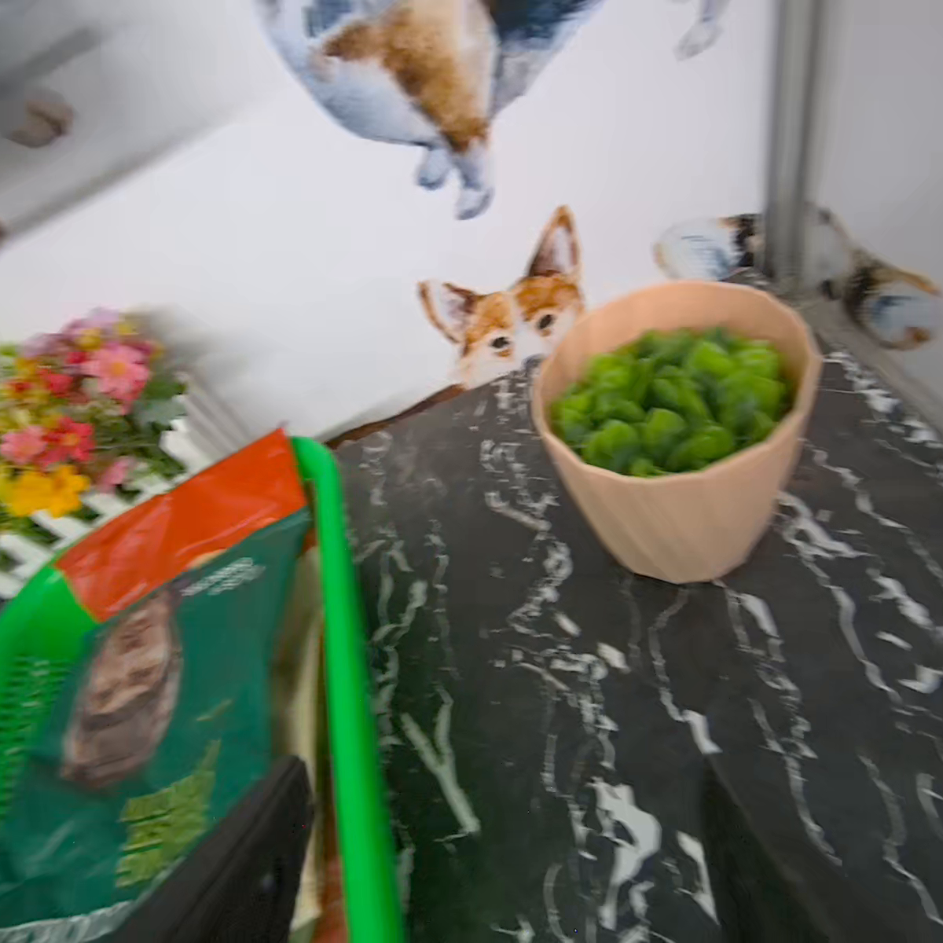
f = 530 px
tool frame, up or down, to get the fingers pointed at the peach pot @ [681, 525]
You'd move down.
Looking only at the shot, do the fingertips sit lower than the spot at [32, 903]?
No.
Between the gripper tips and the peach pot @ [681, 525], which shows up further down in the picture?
The gripper tips are further down in the picture.
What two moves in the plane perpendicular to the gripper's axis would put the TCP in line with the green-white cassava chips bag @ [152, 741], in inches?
Go 7.5 in left and 6.2 in down.
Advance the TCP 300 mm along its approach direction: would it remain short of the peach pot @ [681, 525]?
no
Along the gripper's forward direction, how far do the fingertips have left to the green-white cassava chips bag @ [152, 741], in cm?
Still 13.1 cm.
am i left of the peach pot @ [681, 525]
yes
